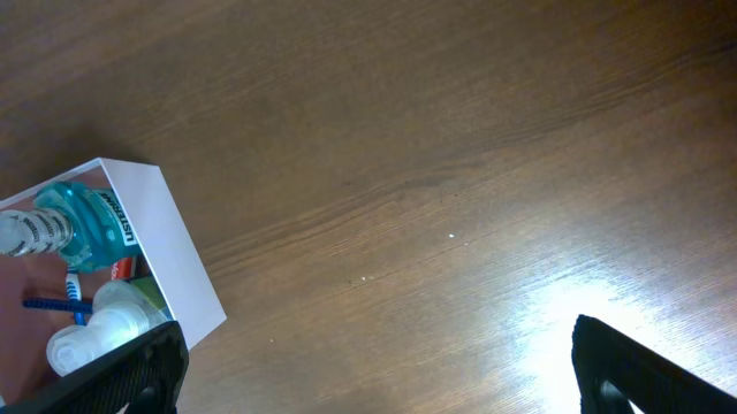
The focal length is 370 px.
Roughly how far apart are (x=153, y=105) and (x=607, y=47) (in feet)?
1.680

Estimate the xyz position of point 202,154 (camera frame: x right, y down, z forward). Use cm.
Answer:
(-18.4, -5.8, 42.1)

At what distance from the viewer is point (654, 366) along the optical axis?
0.222 ft

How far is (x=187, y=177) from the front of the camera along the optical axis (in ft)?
1.385

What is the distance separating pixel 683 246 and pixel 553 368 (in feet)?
0.653

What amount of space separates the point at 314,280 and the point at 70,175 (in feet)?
0.828

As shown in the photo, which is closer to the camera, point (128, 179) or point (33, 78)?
point (128, 179)

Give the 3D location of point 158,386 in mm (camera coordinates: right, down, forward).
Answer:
(-47, 41, 83)

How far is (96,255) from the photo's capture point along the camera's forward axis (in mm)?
295

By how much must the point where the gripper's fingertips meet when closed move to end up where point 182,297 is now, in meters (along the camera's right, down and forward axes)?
(-0.175, 0.053, 0.262)

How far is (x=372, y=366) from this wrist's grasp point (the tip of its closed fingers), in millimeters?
361

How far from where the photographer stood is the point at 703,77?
408 millimetres

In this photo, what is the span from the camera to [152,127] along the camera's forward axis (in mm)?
422

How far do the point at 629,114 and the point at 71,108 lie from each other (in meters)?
0.629

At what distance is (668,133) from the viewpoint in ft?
1.346

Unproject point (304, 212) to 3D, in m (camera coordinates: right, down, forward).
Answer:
(-0.068, 0.007, 0.420)

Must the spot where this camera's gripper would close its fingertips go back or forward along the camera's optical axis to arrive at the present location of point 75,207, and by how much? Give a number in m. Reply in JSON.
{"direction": "forward", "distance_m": 0.195}

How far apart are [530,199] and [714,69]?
24.6 centimetres

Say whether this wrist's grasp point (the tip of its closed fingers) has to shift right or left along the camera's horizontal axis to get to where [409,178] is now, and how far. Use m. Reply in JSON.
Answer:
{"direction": "right", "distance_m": 0.050}

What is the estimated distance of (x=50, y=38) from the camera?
422 mm

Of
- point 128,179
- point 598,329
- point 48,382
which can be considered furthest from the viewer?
point 48,382

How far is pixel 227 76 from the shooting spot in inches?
16.48

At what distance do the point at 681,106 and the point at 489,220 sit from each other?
0.246m

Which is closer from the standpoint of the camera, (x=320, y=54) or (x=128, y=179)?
(x=128, y=179)

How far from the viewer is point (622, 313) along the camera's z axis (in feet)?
1.365

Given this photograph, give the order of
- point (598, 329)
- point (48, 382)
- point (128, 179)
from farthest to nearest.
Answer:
point (48, 382) > point (128, 179) > point (598, 329)

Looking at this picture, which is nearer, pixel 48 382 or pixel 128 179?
pixel 128 179
